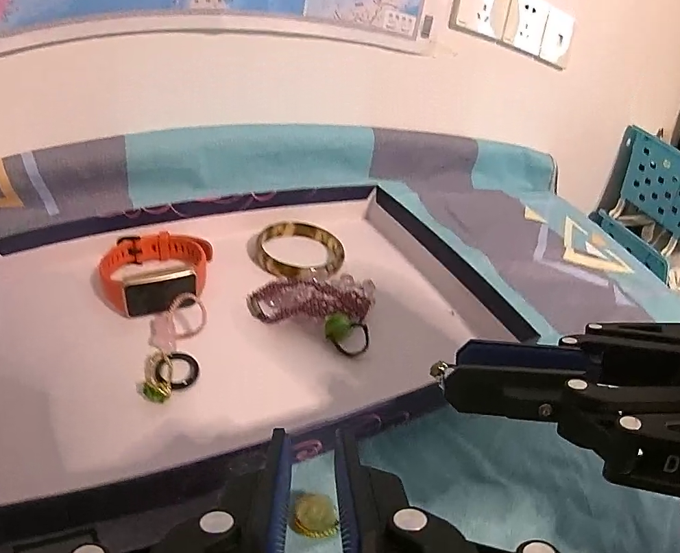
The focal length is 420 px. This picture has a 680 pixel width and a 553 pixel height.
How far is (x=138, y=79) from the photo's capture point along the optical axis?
306 mm

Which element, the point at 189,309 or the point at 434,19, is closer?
the point at 189,309

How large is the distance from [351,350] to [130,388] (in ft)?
0.393

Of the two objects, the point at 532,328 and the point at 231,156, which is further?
the point at 231,156

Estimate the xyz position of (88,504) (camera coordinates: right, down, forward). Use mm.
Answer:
(-90, 79, 114)

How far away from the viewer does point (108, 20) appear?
26.0 centimetres

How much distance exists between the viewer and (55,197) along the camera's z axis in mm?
303

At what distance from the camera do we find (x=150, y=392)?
0.571 feet

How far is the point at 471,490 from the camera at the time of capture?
6.88 inches

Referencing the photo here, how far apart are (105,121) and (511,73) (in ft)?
1.630

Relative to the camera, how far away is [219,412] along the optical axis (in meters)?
0.181

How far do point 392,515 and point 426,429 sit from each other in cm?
13.2

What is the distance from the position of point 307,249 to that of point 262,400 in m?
0.136

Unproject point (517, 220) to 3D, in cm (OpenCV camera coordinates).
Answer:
(19.8, -6.6, 44.0)

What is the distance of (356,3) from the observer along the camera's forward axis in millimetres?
358

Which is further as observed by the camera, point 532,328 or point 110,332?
point 532,328

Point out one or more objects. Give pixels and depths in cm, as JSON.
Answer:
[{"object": "small gold-green trinket", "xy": [315, 514], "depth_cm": 14.7}]

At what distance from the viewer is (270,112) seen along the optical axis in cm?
38.9
